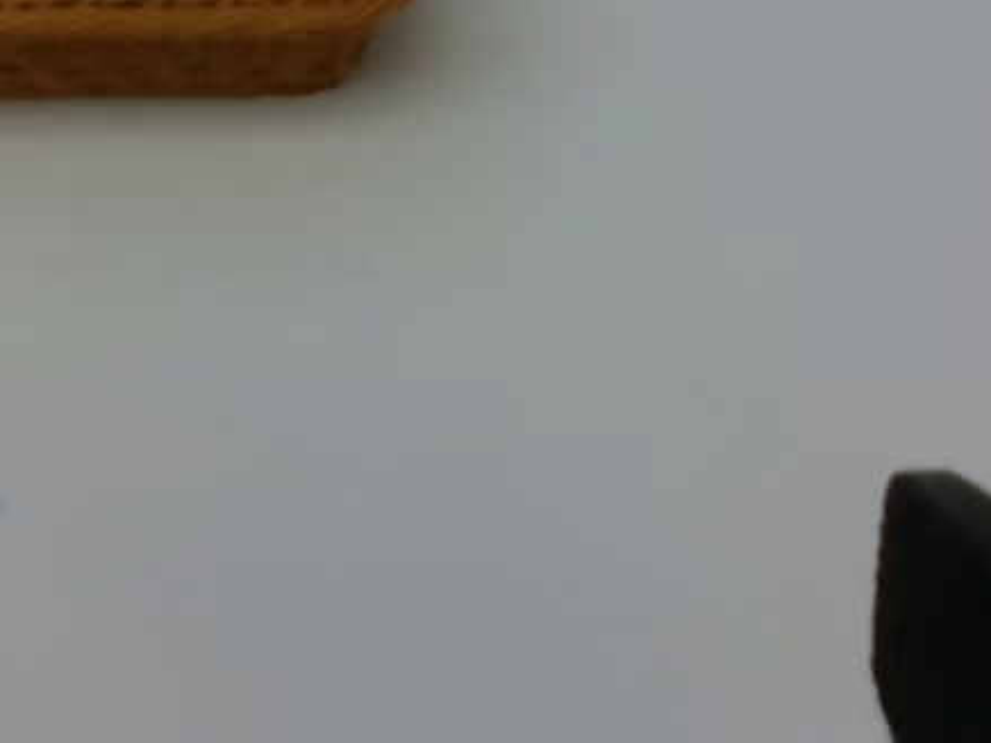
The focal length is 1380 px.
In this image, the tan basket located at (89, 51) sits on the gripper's left.
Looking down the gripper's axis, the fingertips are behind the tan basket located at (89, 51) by 40.4 cm.
